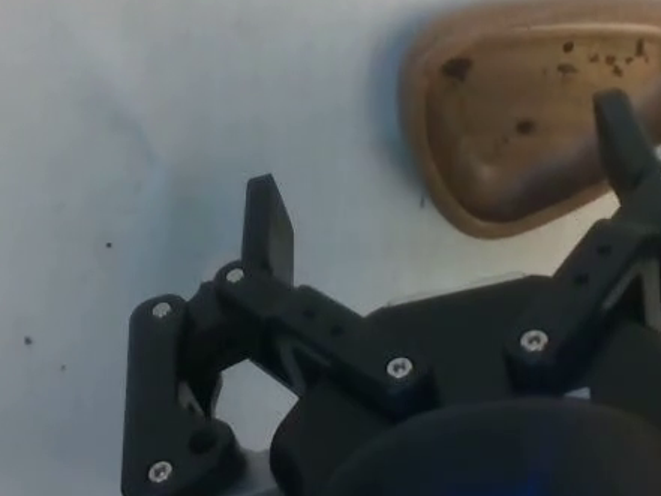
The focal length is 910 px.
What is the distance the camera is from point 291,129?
30.2cm

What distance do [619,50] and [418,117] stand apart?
6.1 centimetres

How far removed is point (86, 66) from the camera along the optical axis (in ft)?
0.958

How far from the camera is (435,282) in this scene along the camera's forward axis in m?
0.335

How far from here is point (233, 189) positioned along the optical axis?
316mm

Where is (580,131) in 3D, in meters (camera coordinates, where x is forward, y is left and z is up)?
(0.290, -0.078, 0.037)

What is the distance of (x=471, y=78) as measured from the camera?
27.7 centimetres

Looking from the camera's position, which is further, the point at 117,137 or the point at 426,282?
the point at 426,282

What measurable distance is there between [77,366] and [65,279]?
4.5 cm

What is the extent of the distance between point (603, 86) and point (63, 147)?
0.176 metres

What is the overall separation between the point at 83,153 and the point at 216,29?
0.066 meters

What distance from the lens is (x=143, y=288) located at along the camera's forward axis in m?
0.343

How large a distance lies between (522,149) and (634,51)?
4.4 cm

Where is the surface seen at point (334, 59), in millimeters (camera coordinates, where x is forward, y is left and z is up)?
(287, -1, 59)

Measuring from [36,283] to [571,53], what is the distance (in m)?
0.208

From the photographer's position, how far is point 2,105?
0.301 metres

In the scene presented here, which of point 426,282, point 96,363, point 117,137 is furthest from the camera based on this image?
point 96,363

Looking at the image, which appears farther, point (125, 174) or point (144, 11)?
point (125, 174)

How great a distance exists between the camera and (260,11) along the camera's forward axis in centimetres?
27.9

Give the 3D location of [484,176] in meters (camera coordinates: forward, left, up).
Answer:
(0.301, -0.051, 0.024)

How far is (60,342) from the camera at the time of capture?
1.185 feet

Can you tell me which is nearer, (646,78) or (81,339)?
(646,78)

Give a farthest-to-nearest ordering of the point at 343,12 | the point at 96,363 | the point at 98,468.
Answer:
the point at 98,468, the point at 96,363, the point at 343,12
